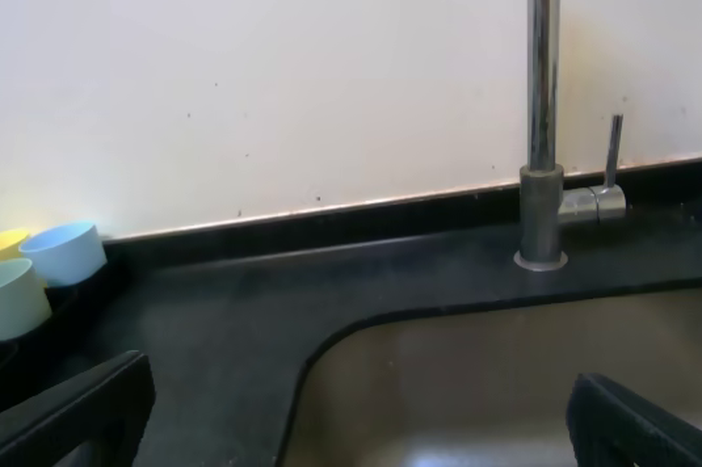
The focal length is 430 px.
If the gripper pushed the tap seen at (542, 126) sideways away from itself, which way would the tap seen at (542, 126) slide, right or left, from the camera's view? Answer: right
Which side edge of the image, left or right, would the sink basin seen at (494, 375) reach if pushed sideways along the longest route out? Answer: left
